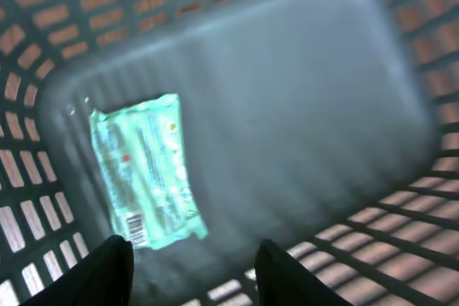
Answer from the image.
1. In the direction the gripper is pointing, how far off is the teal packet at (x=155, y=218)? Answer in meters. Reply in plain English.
Counting only the direction the gripper points, the teal packet at (x=155, y=218) is ahead of the jaw tips by 0.114 m.
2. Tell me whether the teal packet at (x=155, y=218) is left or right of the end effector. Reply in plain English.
To reach the teal packet at (x=155, y=218), the hand has to go left.
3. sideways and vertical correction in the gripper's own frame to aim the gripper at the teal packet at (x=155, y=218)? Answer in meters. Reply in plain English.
To line the gripper up with the teal packet at (x=155, y=218) in its own frame, it should move 0.030 m to the left and 0.078 m down.
